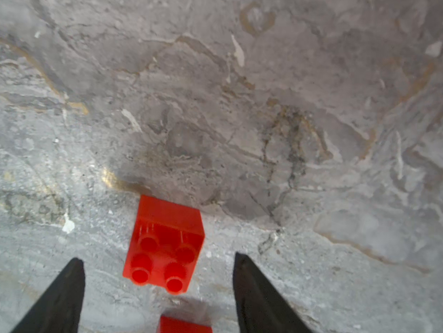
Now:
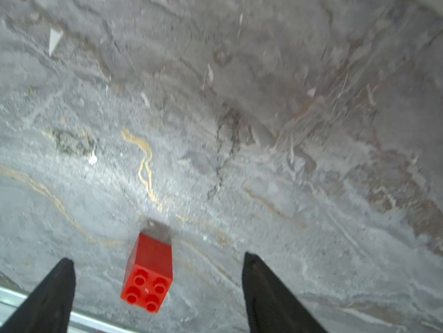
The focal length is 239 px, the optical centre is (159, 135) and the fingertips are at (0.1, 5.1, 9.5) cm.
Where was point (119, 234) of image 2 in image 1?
[131, 321]
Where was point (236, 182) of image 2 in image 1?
[304, 224]
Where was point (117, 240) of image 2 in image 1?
[129, 329]
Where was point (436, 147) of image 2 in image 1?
out of view
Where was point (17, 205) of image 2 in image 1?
out of view
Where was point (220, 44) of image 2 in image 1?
out of view
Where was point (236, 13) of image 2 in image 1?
out of view
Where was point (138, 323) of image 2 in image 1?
out of view
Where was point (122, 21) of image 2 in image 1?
out of view
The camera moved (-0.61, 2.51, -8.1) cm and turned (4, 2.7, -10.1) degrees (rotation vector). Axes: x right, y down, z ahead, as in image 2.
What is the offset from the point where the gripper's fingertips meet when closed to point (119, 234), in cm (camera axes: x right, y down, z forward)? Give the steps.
Match in image 1: (131, 321)
Lens distortion: small
Corrected for the turn = (131, 321) rotated by (-4, -2.7, 10.1) degrees = (81, 342)
Shift in y = 342 − 234 = 108 px
Pixels from centre = 342 − 135 = 207 px
Depth = (focal length × move down − pixels from centre × move ahead) / shift = (239 × 2.51 − 207 × (-8.1)) / 108 = (599.89 − (-1676.7)) / 108 = 2276.59 / 108 = 21.1 cm
Right of the camera ≈ -3.5 cm
Down from the camera ≈ 8.2 cm
Offset = (right, down, depth) − fingertips = (-3.5, 8.2, 21.1) − (0.1, 5.1, 9.5) = (-3.6, 3.1, 11.6) cm
If I closed now, would that point be between the fingertips? no
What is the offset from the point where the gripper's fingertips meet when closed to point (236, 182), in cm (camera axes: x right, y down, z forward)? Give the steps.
Match in image 1: (304, 224)
Lens distortion: small
Corrected for the turn = (304, 224) rotated by (-4, -2.7, 10.1) degrees = (274, 264)
Shift in y = 264 − 182 = 82 px
Pixels from centre = 264 − 135 = 129 px
Depth = (focal length × move down − pixels from centre × move ahead) / shift = (239 × 2.51 − 129 × (-8.1)) / 82 = (599.89 − (-1044.9)) / 82 = 1644.79 / 82 = 20.1 cm
Right of the camera ≈ 6.5 cm
Down from the camera ≈ 3.7 cm
Offset = (right, down, depth) − fingertips = (6.5, 3.7, 20.1) − (0.1, 5.1, 9.5) = (6.4, -1.4, 10.6) cm
If I closed now, would that point be between the fingertips? no
